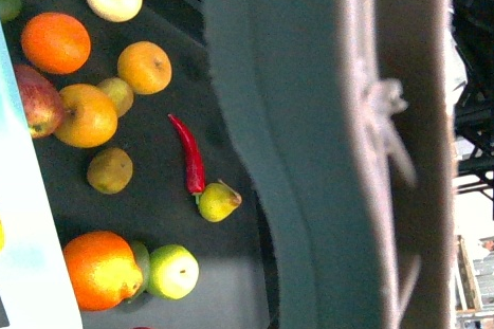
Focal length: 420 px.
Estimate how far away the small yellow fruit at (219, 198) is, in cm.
74.5
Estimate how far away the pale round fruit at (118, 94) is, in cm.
57.2
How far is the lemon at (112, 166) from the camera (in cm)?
56.0
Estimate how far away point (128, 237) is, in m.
0.603
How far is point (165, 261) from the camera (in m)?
0.595
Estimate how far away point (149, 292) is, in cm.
60.5
